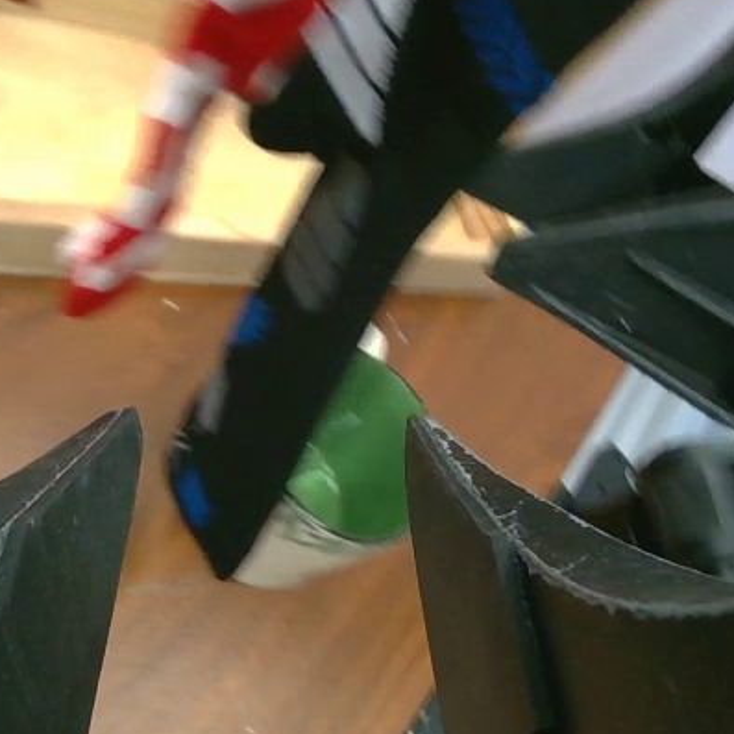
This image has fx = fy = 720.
For alignment with the green mug, what lateral step should the arm take? Answer: Right by 0.9 centimeters
What is the depth gap between the gripper fingertips and the green mug, along the approach direction only? Answer: 6.4 centimeters
